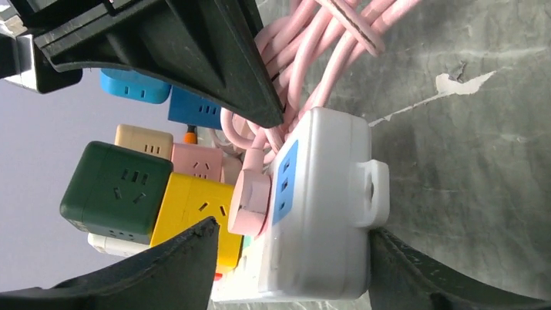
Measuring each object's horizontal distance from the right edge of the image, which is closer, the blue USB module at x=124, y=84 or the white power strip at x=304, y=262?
the white power strip
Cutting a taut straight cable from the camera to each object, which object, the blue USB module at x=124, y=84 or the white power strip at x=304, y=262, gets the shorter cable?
the white power strip
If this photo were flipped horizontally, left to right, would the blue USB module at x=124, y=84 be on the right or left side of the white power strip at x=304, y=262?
right
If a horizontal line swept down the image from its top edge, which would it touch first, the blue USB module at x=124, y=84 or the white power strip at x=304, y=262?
the blue USB module
